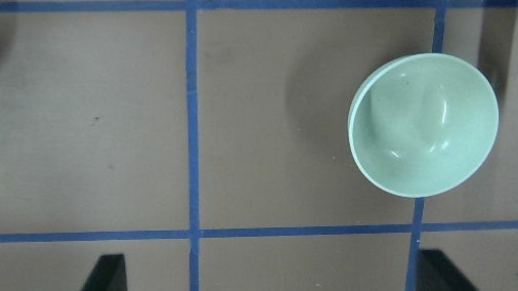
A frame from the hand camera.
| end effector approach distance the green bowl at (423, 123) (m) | 0.314 |
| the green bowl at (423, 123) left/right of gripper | right |
